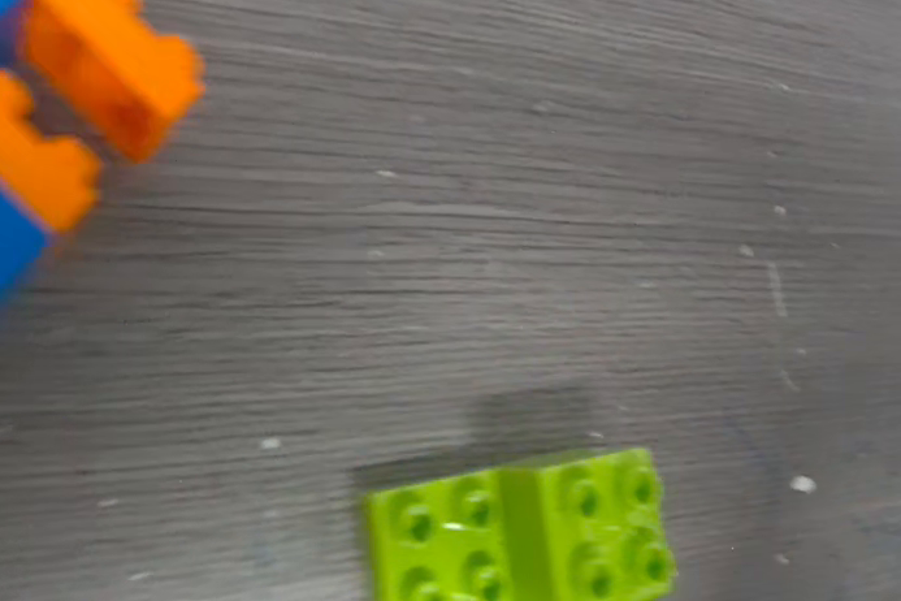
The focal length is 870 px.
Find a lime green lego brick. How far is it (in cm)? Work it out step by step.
Location: (588, 544)
Endpoints: (510, 550), (662, 528)
Apparent span = √((662 - 510)² + (550 - 528)²) = 154 px
Real span ≈ 3.5 cm
Distance = focal length × real span / apparent span = 870 × 3.5 / 154 = 19.8 cm
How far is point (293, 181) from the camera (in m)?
0.208
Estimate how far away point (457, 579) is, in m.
0.197
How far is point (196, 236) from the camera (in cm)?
19.5
